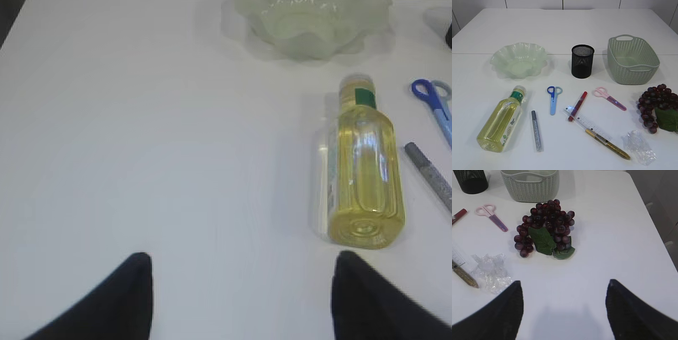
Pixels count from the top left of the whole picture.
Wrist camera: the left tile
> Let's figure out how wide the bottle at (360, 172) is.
around 6.3 centimetres
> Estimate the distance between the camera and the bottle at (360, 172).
around 37.7 centimetres
